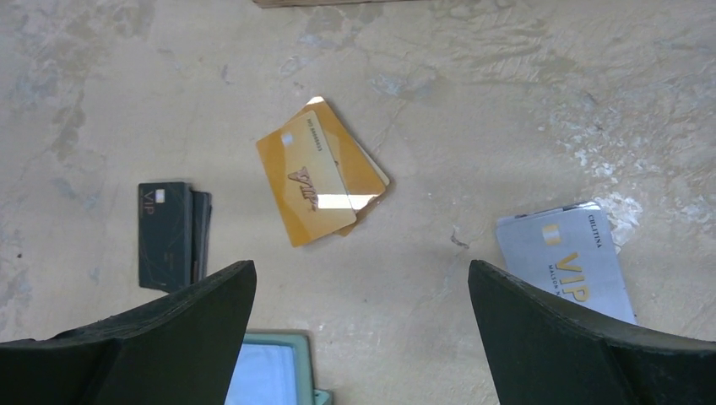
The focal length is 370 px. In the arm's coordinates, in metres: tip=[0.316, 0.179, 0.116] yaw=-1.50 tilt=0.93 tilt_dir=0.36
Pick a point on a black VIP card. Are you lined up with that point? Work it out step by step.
Black VIP card: pixel (165, 197)
Where the gripper would land if lowered straight down: (417, 255)
Offset right in the image ≈ -0.209 m
Offset up in the image ≈ 0.045 m
Image right, in the arm's axes = (cos(yaw), sin(yaw)) = (cos(-1.50), sin(-1.50)) = (0.071, -0.997)
Image up, in the arm's axes = (-sin(yaw), cos(yaw)) = (0.997, 0.071)
Move = offset right · image right + offset up · image up = -0.209 · (0.071, -0.997) + 0.045 · (0.997, 0.071) = (0.030, 0.212) m
Target = tip + move = (0.316, 0.179) + (0.030, 0.212) = (0.346, 0.391) m
Distance to move = √(0.030² + 0.212²) = 0.214 m
Lined up (within 0.02 m)? 0.214 ≥ 0.02, so no
